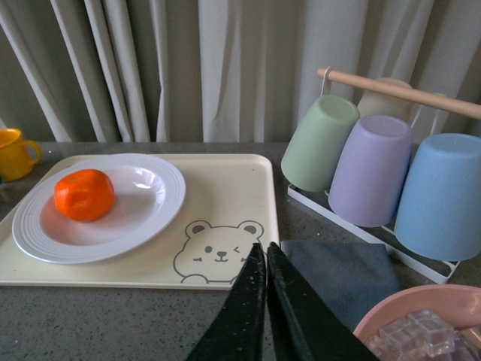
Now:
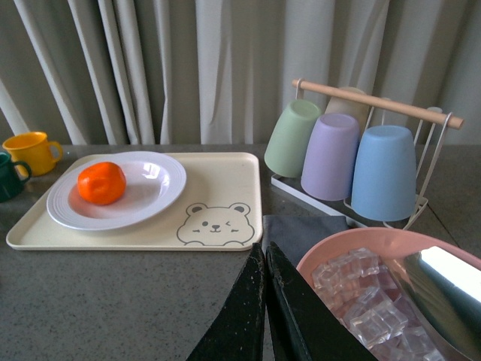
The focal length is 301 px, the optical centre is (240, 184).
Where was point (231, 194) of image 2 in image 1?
[240, 208]
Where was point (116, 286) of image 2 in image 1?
[95, 340]
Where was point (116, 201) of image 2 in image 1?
[102, 217]
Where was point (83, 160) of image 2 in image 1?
[65, 163]
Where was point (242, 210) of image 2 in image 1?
[253, 230]
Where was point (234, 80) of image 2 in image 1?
[244, 68]
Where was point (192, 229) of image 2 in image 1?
[192, 257]
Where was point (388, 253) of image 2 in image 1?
[463, 319]
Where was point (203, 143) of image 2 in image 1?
[206, 141]
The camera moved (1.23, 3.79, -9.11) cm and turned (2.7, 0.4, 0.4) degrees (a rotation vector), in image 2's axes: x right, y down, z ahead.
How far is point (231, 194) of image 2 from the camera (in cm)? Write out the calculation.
Match in image 1: (240, 208)
Lens distortion: small
With the camera's turn undone = (240, 208) rotated by (-2.7, -0.4, -0.4) degrees = (238, 222)
Disparity in y = 222 - 194 = 28 px
Pixels from centre = 222 - 184 = 38 px
Depth = (focal length * move down - pixels from centre * move ahead) / disparity = (301 * 3.79 - 38 * (-9.11)) / 28 = (1140.79 - (-346.18)) / 28 = 1486.97 / 28 = 53.1 cm
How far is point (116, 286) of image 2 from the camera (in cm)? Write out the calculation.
Match in image 1: (95, 340)
Lens distortion: small
With the camera's turn undone = (95, 340) rotated by (-2.7, -0.4, -0.4) degrees = (90, 360)
Disparity in y = 360 - 286 = 74 px
Pixels from centre = 360 - 184 = 176 px
Depth = (focal length * move down - pixels from centre * move ahead) / disparity = (301 * 3.79 - 176 * (-9.11)) / 74 = (1140.79 - (-1603.36)) / 74 = 2744.15 / 74 = 37.1 cm
